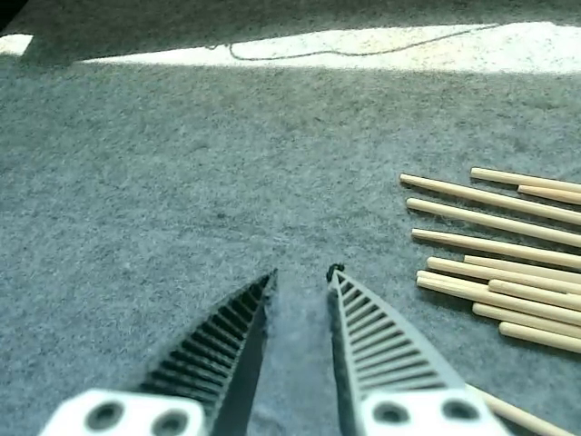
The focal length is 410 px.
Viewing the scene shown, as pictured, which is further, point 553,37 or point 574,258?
point 553,37

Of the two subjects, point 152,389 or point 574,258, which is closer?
point 152,389

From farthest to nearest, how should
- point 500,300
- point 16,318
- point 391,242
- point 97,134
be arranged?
point 97,134, point 16,318, point 391,242, point 500,300

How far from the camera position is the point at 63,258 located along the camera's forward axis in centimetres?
25.6

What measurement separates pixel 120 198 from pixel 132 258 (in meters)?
0.052

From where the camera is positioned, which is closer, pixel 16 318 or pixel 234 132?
pixel 16 318

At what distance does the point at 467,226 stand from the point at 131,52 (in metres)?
0.331

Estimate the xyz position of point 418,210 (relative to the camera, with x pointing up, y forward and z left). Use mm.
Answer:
(4, 223, -70)

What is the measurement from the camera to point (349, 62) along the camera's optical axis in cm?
30.6

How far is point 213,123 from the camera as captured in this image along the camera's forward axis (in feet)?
0.982

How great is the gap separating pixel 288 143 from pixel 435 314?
142 mm

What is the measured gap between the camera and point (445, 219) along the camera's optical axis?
0.216 metres

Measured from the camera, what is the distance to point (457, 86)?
0.883 feet

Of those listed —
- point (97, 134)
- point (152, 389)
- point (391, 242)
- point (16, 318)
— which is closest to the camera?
point (152, 389)

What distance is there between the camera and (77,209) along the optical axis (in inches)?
10.96

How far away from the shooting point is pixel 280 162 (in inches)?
10.39

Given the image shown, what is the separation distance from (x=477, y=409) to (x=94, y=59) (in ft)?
1.379

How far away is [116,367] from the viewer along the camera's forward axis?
20.9 centimetres

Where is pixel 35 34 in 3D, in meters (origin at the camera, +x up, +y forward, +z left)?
(0.195, 0.437, 0.272)

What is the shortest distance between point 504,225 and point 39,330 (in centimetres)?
25.5

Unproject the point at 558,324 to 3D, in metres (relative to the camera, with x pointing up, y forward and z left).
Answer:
(-0.046, 0.174, -0.114)

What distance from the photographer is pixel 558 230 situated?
0.658 ft

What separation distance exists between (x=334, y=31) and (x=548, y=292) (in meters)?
0.250
